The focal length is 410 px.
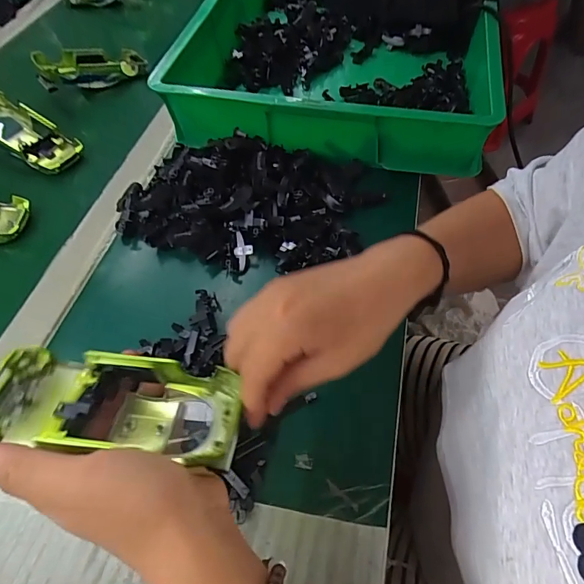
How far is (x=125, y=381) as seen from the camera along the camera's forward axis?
269 mm

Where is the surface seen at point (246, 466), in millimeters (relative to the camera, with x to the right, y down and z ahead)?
(-29, 123, 304)

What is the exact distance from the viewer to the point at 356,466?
0.30m

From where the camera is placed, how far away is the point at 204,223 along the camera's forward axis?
1.354 feet

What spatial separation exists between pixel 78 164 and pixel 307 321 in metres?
0.43

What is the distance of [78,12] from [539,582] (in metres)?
0.95

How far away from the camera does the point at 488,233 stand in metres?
0.32

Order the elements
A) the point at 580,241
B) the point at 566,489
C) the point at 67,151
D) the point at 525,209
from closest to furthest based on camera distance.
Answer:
the point at 566,489
the point at 580,241
the point at 525,209
the point at 67,151

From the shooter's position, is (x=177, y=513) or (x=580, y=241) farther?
(x=580, y=241)

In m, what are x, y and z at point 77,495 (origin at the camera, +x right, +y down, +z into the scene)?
(-0.087, 0.085, 0.191)

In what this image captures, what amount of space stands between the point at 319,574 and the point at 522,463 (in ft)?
0.50

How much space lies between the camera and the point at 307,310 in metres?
0.22

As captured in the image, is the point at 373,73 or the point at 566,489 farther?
the point at 373,73

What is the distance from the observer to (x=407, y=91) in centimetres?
48.3

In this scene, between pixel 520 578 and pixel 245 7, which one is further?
pixel 245 7

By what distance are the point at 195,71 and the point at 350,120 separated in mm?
258

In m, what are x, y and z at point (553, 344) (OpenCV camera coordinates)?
(0.140, 0.028, 0.202)

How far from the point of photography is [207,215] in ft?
1.36

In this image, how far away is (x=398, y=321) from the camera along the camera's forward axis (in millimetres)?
244

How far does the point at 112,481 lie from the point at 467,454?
215 millimetres

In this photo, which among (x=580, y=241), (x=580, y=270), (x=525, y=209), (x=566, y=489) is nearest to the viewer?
(x=566, y=489)

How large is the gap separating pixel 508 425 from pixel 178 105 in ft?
1.41

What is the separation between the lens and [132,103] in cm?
62.2
